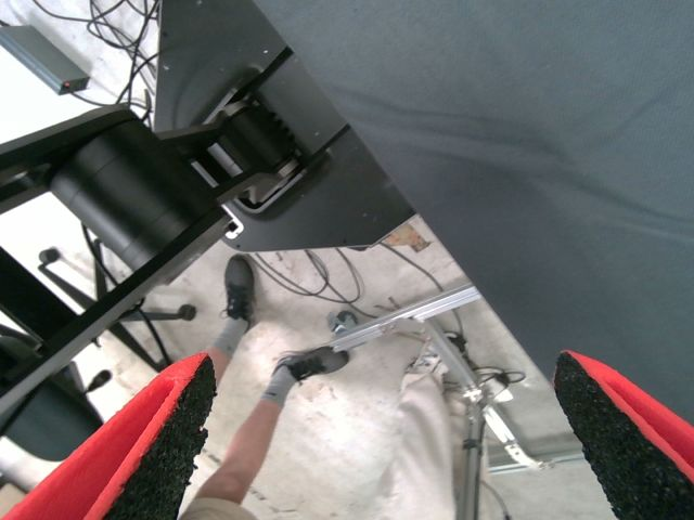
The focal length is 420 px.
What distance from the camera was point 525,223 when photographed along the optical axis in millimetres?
192

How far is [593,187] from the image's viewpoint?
17.6 centimetres

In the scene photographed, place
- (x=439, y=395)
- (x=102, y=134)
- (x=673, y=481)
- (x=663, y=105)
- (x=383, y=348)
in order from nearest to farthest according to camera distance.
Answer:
(x=673, y=481) < (x=663, y=105) < (x=102, y=134) < (x=439, y=395) < (x=383, y=348)

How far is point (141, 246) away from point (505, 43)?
1.278 ft

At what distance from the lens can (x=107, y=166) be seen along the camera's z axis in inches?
16.10

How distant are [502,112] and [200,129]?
23.44 inches

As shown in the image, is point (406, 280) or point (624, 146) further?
point (406, 280)

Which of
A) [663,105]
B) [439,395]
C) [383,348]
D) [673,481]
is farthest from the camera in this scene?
[383,348]

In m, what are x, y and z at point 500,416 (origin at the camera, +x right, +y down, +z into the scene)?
(0.514, 0.510, 1.422)

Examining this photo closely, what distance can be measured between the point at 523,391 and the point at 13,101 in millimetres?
1967

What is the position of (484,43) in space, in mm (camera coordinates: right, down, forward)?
(52, -86, 160)

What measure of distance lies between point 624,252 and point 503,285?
55 mm

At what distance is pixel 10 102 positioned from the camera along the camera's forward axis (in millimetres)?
1365

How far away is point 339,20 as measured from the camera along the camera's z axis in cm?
17.0

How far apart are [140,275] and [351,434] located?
5.580 feet

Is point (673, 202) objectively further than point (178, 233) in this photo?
No

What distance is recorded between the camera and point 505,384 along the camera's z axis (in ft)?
4.592

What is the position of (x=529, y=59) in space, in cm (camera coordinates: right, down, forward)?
(6.9, -8.0, 15.8)

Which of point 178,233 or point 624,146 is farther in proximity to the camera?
point 178,233

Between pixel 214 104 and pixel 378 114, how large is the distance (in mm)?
770

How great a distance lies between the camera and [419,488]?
1.059 metres

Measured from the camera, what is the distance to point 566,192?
0.179m

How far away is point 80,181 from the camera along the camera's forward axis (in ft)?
1.331
